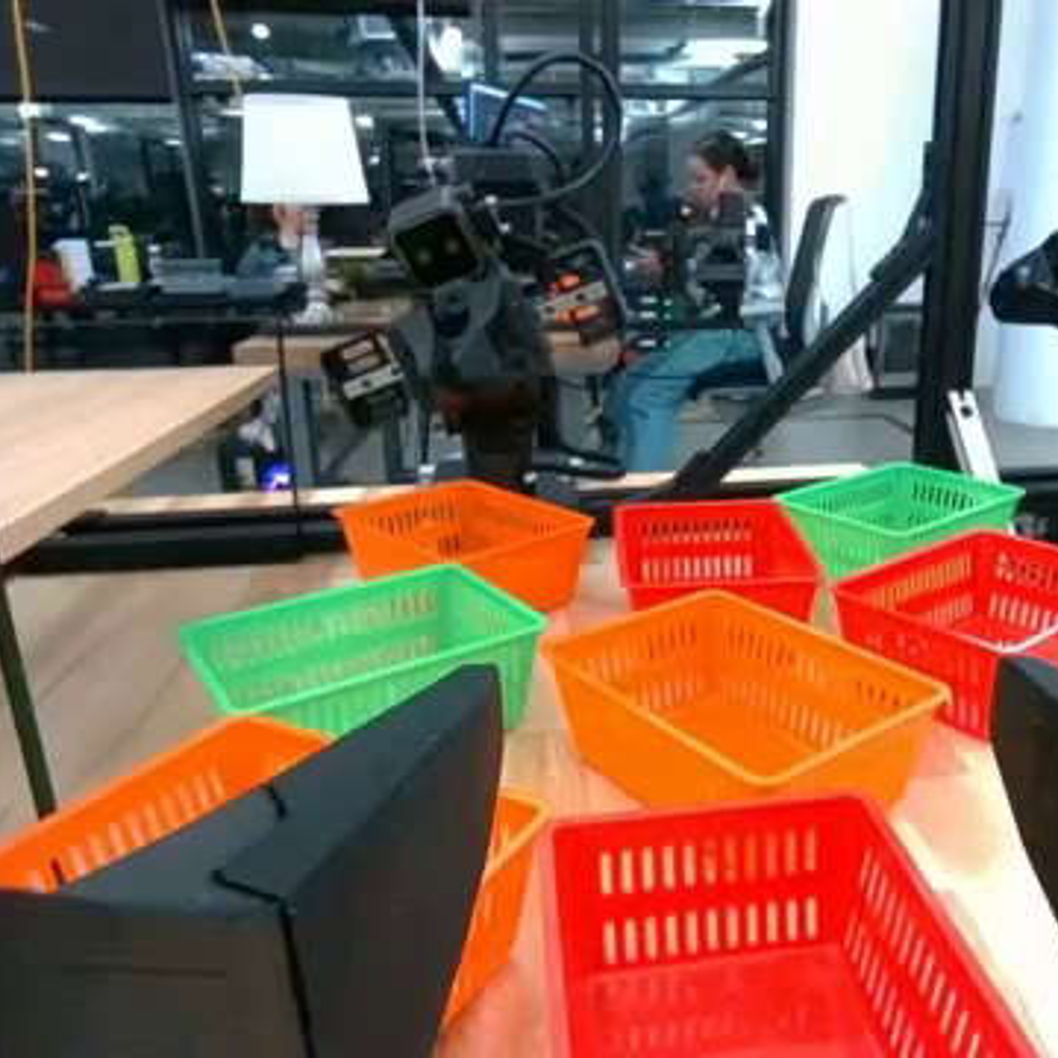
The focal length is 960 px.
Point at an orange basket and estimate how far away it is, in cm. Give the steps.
Pixel: (468, 524)
Opposite edges: (338, 514), (581, 559)
Apparent size = sqrt((581 - 338)^2 + (559 - 514)^2) = 247 px
Physical size ≈ 17.6 cm
Distance = focal length * physical size / apparent size = 960 * 17.6 / 247 = 68.4 cm
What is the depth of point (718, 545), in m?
0.67
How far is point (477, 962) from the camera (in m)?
0.32
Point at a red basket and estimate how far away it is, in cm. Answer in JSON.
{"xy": [991, 598], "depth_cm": 60.4}
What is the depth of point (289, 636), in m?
0.50
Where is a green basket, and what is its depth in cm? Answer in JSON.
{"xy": [318, 659], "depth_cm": 50.8}
